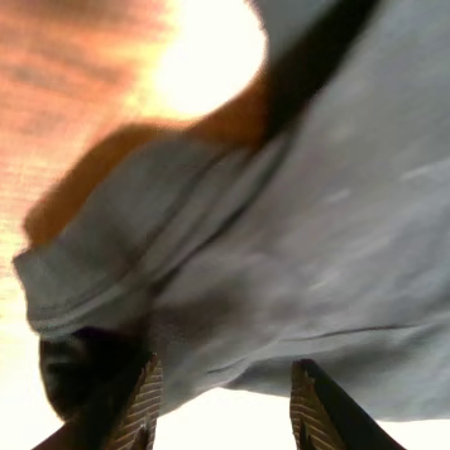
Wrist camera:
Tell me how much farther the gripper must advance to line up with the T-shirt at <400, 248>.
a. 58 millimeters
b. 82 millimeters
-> a. 58 millimeters
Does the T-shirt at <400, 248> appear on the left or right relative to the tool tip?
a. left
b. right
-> b. right
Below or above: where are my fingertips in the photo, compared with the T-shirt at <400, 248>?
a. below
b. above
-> a. below
